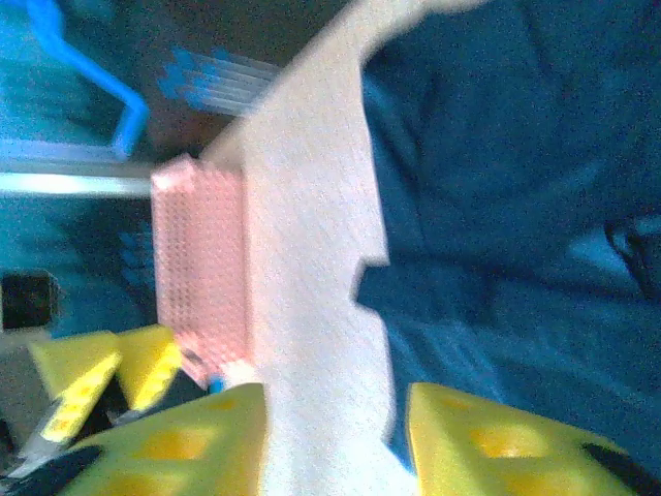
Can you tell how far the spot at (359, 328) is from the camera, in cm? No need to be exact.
~42 cm
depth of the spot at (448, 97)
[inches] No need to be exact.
~12 in
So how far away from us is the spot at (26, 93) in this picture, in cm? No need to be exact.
~50 cm
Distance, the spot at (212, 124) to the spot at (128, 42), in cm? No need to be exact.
~22 cm
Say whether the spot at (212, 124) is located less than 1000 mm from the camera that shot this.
Yes
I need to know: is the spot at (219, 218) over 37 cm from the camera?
Yes
